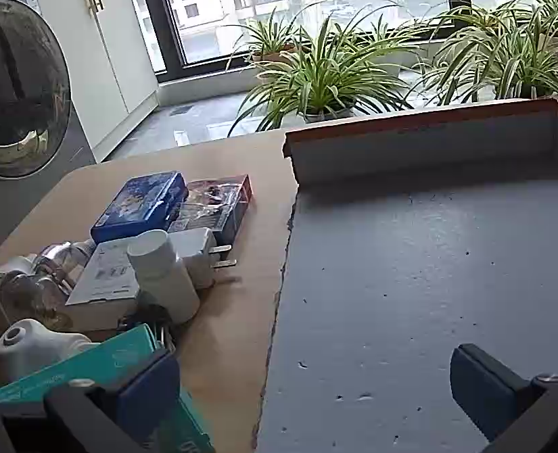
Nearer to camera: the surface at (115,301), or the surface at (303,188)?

The surface at (115,301)

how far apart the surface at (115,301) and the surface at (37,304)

58 mm

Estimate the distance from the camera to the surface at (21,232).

509 mm

